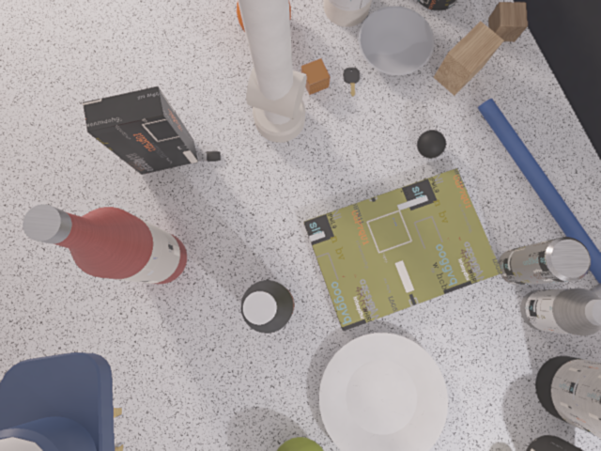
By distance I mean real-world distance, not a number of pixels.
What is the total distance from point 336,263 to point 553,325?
0.954 ft

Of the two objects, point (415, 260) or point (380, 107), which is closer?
point (415, 260)

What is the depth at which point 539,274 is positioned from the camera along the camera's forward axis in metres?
0.533

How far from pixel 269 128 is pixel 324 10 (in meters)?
0.234

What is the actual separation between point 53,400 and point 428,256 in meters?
0.500

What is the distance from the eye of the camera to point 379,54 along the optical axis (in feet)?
2.265

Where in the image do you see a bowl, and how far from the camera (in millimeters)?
(396, 40), 695 millimeters

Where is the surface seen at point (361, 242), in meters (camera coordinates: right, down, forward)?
(0.088, 0.025, 0.627)

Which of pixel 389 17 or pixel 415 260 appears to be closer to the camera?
pixel 415 260

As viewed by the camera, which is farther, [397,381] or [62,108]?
[62,108]

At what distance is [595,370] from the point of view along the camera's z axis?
1.698 feet

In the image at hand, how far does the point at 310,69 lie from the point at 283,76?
0.165 meters

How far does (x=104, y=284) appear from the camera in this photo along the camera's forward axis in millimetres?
633

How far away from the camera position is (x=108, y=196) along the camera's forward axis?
65.5cm

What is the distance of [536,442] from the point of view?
584 millimetres

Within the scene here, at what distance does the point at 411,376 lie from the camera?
0.607 meters

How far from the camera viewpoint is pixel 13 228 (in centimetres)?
64.7

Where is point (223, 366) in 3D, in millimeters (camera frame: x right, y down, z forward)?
(-110, 201, 613)

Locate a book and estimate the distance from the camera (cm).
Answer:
(401,249), 62.5 cm
